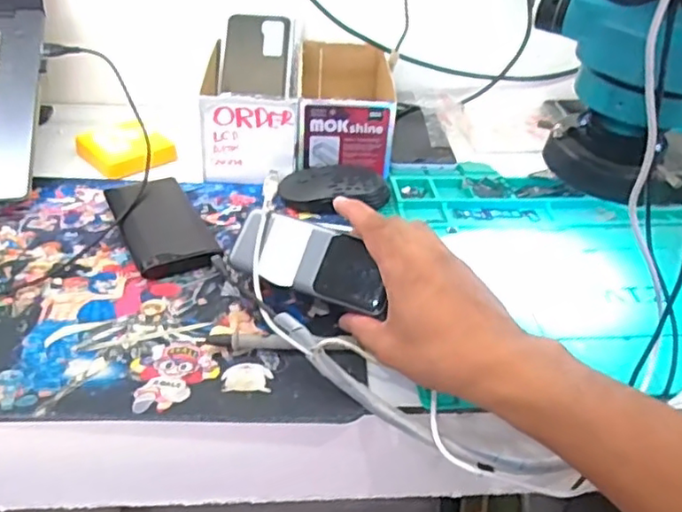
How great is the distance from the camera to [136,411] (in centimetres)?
40.5

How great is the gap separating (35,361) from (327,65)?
18.60 inches

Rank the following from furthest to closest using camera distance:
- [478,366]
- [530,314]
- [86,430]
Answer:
[530,314], [86,430], [478,366]

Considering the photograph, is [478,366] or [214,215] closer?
[478,366]

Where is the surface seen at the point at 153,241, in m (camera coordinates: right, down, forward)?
(-0.163, -0.013, 0.540)

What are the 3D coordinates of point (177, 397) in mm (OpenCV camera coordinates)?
(-110, 95, 415)

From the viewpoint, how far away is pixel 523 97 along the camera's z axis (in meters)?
0.81

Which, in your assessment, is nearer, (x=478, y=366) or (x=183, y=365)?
(x=478, y=366)

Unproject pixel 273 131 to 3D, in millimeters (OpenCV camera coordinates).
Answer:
(-66, -121, 601)

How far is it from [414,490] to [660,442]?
241 millimetres

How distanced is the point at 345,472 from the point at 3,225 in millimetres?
370

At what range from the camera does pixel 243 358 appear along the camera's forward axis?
44.5 cm

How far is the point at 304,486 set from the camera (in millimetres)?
479

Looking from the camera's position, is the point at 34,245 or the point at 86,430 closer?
the point at 86,430

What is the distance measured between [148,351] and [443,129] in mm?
435

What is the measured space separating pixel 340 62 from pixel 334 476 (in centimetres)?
47.6

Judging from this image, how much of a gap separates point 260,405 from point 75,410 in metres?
0.12

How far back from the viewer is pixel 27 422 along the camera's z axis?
1.307 ft

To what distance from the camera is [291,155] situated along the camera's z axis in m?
0.62

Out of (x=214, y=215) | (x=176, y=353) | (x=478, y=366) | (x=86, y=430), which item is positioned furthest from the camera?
(x=214, y=215)

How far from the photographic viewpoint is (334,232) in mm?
457

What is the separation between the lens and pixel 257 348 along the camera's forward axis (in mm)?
448

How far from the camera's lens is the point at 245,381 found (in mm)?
429
